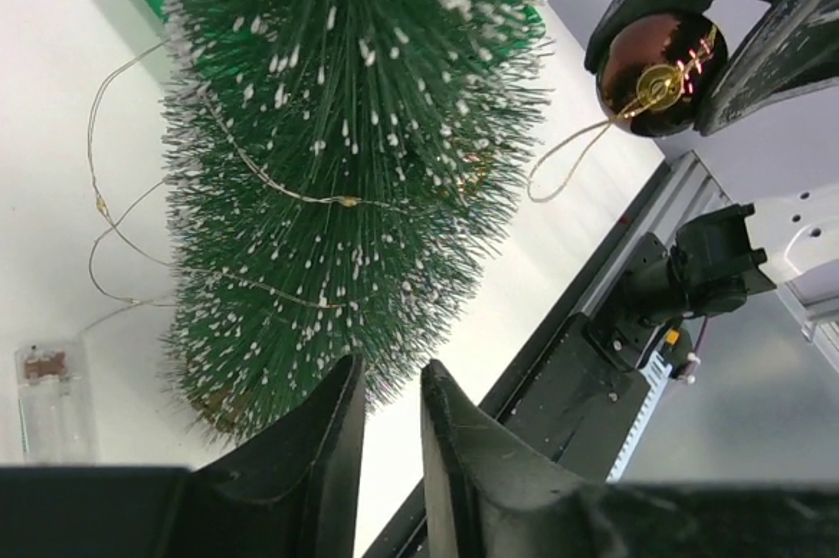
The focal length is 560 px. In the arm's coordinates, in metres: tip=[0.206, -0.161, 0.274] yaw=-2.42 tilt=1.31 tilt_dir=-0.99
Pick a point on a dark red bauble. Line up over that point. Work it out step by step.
Dark red bauble: pixel (661, 63)
Going straight down, the gripper lands at: (210, 471)
Gap right in the picture: about 0.056 m
Gap up in the picture: about 0.082 m
Picture right, in the arm's axes = (cos(yaw), sin(yaw)) = (cos(-2.42), sin(-2.42)) = (-0.751, -0.661)
Picture up, in the arm's axes = (-sin(yaw), cos(yaw)) = (0.661, -0.751)
Move = gap right * picture right + gap up * picture up = 0.056 * (-0.751, -0.661) + 0.082 * (0.661, -0.751) = (0.012, -0.099) m
New position = tip + move = (0.206, -0.161) + (0.012, -0.099) = (0.218, -0.260) m
Distance to move = sqrt(0.012^2 + (-0.099)^2) = 0.100 m
Lined up before moving (within 0.02 m)? 0.100 >= 0.02, so no
